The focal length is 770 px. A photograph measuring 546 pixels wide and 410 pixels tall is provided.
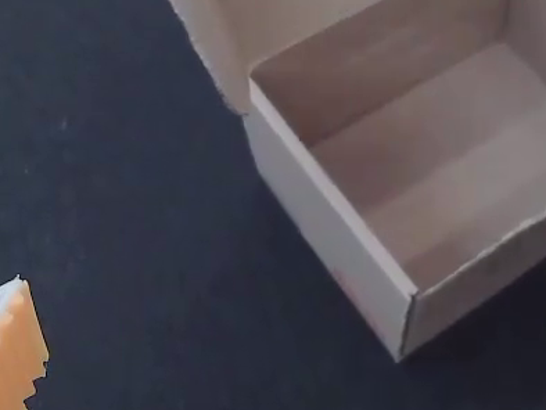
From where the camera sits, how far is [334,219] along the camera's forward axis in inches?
12.29

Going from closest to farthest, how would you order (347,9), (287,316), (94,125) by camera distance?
1. (347,9)
2. (287,316)
3. (94,125)

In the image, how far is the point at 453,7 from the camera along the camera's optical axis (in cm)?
37.9

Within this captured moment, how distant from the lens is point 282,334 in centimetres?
36.7

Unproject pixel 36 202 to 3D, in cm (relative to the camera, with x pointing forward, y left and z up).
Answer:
(41.2, 13.4, 0.0)

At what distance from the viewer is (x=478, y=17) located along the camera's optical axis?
0.401 m

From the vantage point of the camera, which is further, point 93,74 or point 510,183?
point 93,74

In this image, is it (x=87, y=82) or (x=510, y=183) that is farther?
(x=87, y=82)

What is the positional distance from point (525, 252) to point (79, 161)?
0.246m

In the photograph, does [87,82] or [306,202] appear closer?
[306,202]

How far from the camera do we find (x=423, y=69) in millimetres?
411

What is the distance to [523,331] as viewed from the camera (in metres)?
0.356

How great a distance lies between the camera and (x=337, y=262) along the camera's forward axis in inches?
13.83

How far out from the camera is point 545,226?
310 millimetres

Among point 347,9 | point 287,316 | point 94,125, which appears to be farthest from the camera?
point 94,125

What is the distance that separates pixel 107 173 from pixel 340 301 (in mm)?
147

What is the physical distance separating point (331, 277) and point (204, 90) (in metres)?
0.136

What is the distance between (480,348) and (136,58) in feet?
0.856

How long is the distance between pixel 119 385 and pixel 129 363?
1.3 centimetres

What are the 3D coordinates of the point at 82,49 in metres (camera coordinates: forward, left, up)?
(0.460, 0.122, 0.097)

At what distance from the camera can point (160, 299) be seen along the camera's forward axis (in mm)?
380

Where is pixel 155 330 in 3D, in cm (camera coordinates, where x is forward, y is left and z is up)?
(37.3, 5.9, -6.3)

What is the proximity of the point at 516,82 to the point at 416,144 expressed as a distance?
2.92 inches
